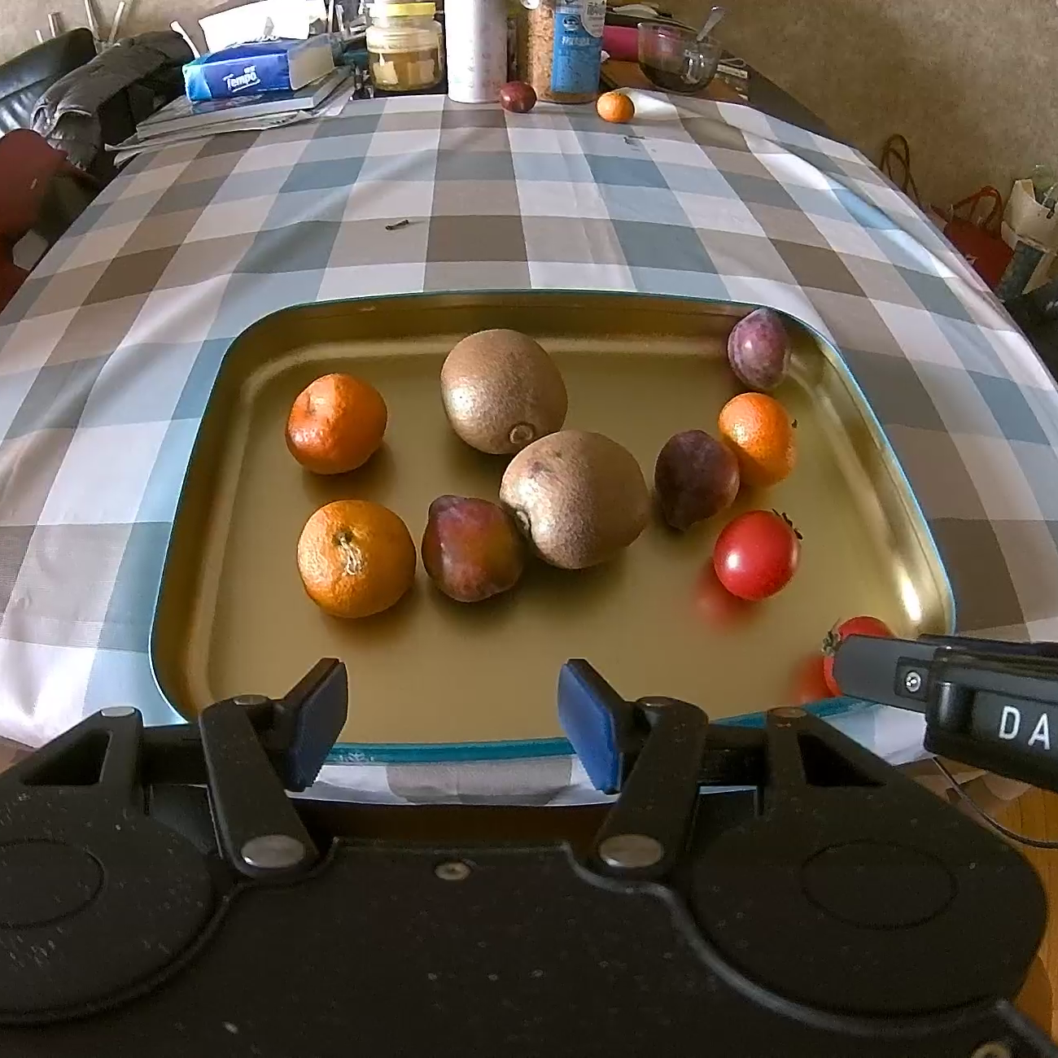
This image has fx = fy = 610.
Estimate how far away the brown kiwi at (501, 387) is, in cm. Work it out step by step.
Real size ~ 4.9 cm
Endpoints: (448, 417), (552, 361)
Apparent size = sqrt((552 - 448)**2 + (417 - 361)**2) = 118 px
Distance = focal length * real size / apparent size = 610 * 4.9 / 118 = 25.3 cm
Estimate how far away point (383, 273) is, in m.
0.35
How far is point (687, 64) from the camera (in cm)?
48.1
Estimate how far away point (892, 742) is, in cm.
19.0
